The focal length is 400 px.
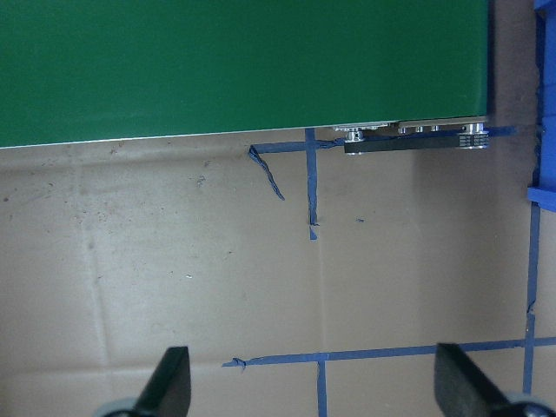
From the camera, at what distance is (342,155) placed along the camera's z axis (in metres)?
0.424

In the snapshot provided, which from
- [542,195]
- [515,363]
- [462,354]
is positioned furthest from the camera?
[515,363]

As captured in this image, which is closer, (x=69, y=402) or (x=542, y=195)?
(x=542, y=195)

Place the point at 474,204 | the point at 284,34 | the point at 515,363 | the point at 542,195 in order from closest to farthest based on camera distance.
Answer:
the point at 284,34 → the point at 542,195 → the point at 474,204 → the point at 515,363

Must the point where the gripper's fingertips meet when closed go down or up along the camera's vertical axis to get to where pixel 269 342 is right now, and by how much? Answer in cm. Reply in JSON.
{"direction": "down", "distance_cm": 9.5}

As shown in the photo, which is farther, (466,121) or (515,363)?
(515,363)

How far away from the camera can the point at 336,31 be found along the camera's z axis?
0.339 metres

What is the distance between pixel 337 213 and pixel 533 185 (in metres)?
0.210

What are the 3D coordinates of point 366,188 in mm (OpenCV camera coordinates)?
(92, -21, 430)

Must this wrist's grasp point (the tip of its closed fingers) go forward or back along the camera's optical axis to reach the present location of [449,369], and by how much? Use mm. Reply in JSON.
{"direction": "back", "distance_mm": 28}

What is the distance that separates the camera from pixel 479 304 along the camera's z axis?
45.1 centimetres

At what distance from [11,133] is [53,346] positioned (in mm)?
250

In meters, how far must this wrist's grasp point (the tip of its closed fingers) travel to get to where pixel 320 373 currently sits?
0.335

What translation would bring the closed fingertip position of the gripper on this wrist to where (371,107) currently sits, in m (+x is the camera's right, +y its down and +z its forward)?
(0.067, -0.145, 0.187)

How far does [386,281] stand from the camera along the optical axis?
0.447m

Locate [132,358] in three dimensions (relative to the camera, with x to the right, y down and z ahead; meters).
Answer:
(-0.169, 0.172, 0.464)

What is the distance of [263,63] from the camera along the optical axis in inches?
13.53

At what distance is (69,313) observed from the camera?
455 millimetres

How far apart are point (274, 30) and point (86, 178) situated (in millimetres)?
249

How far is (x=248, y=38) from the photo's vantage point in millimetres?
341

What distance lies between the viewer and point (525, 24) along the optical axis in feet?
1.316

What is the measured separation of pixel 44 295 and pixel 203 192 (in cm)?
21.7

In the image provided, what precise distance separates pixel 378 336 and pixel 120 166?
1.114 ft

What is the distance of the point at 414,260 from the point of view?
0.443m

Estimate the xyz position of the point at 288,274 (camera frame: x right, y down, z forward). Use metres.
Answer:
(0.010, 0.073, 0.446)

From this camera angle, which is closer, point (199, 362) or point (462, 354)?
point (462, 354)

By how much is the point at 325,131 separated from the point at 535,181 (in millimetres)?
230
